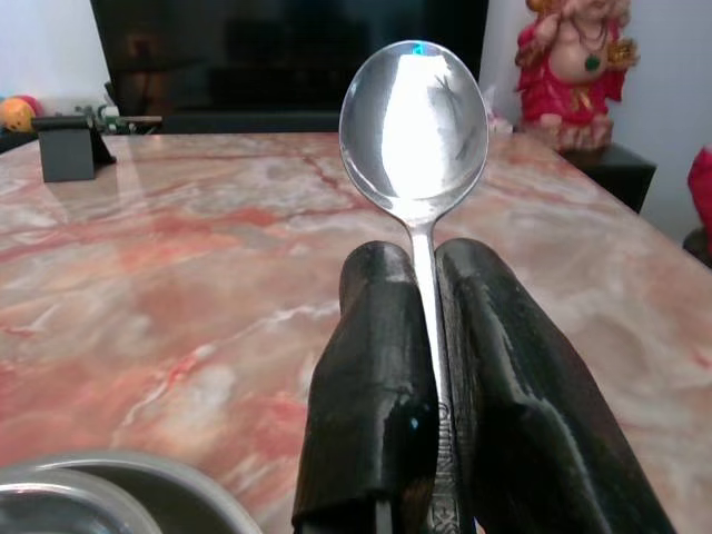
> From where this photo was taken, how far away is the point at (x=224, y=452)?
22.6 centimeters.
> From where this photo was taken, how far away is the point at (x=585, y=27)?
118.2 centimeters.
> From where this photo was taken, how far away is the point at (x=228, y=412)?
24.8 centimeters.
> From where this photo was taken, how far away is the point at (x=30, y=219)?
48.4 centimeters.
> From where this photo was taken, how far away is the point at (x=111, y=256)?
40.9 centimeters.
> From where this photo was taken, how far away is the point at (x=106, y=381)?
27.1 centimeters.
